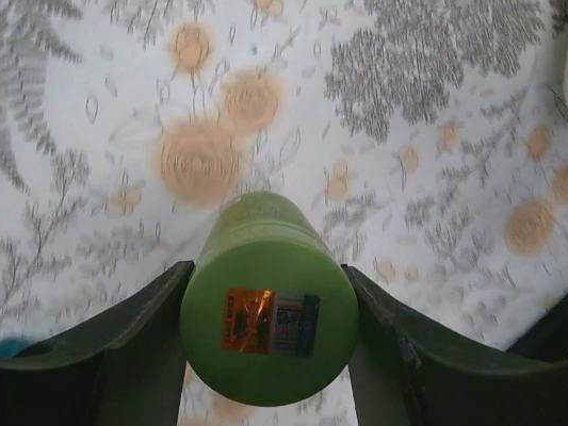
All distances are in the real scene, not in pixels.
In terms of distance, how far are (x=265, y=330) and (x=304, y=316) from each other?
0.011 metres

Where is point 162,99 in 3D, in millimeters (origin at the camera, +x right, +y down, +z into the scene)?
(-60, -56, 204)

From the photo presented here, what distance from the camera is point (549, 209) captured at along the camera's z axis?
0.281 metres

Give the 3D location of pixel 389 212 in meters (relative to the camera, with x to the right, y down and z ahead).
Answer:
(0.062, 0.000, 0.250)

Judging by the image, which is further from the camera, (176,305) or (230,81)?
(230,81)

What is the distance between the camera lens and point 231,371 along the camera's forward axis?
112mm

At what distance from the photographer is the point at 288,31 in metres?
0.215

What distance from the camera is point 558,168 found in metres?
0.277

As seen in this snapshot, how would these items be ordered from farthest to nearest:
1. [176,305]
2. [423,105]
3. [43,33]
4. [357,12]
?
[423,105], [357,12], [43,33], [176,305]

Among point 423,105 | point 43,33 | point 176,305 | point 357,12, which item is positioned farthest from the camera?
point 423,105

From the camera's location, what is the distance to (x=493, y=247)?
0.275 metres

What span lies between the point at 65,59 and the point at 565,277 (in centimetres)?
33.9

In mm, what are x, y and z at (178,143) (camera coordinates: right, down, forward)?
(-53, -35, 210)

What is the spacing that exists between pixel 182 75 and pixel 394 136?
121 millimetres

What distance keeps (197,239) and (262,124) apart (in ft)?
0.229

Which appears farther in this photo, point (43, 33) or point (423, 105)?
point (423, 105)

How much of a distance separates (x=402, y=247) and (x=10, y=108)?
22.0 centimetres

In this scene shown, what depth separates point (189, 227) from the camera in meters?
0.219

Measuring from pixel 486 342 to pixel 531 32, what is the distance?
0.200 metres

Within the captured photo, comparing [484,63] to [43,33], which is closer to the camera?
[43,33]

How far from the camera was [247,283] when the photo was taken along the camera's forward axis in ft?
0.358

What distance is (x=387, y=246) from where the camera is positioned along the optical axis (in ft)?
0.832

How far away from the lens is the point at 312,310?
0.111m
